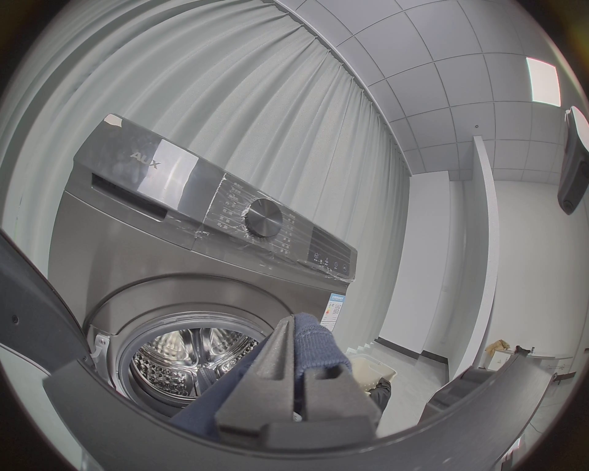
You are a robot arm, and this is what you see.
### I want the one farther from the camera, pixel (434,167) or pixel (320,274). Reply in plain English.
pixel (434,167)

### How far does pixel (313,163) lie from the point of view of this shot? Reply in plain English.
The camera is 39.5 inches from pixel (313,163).

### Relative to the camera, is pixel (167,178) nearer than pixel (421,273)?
yes

